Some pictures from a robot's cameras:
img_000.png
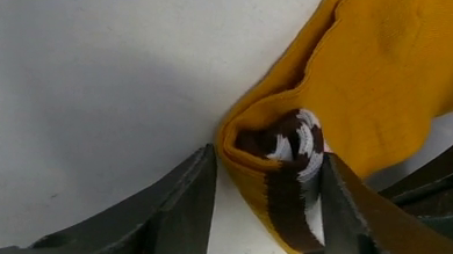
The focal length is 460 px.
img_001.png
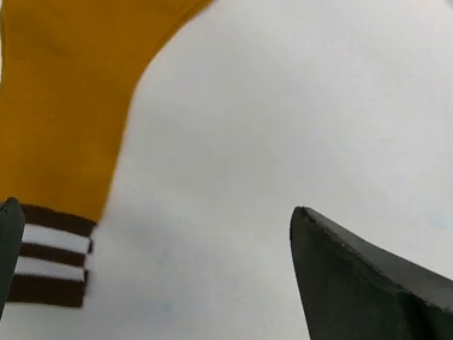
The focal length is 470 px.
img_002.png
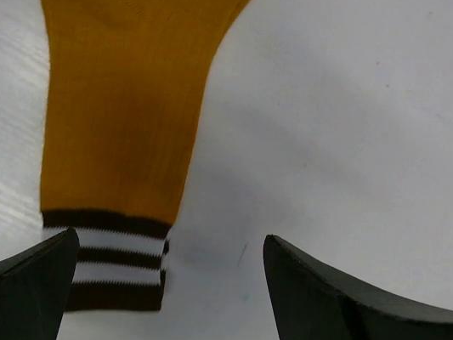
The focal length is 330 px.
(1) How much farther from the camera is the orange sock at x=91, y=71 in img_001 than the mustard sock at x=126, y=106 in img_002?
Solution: 0.13 meters
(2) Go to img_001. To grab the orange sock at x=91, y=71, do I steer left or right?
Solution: Left
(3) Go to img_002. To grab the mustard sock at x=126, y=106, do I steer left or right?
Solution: Left
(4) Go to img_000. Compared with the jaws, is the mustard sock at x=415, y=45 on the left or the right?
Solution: Right
